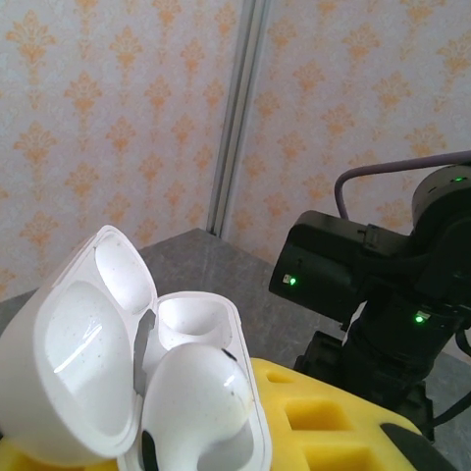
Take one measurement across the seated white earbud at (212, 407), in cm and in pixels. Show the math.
True size ≈ 1.6 cm
Opposite edges: (143, 407), (253, 407)
Size in the image = 253 - 143 = 110 px
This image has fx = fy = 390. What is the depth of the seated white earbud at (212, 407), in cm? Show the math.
Distance from the camera = focal length · true size / size in the image = 390 · 1.6 / 110 = 5.7 cm
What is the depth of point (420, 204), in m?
0.238
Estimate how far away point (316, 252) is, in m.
0.275
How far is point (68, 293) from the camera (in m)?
0.063
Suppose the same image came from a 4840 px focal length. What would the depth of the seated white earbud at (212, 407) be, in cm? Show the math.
Distance from the camera = focal length · true size / size in the image = 4840 · 1.6 / 110 = 70.4 cm
